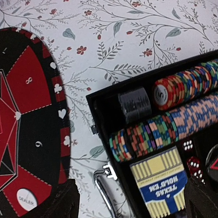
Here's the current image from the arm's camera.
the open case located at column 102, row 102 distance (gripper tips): 12.7 cm
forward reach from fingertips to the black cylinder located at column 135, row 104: 10.2 cm
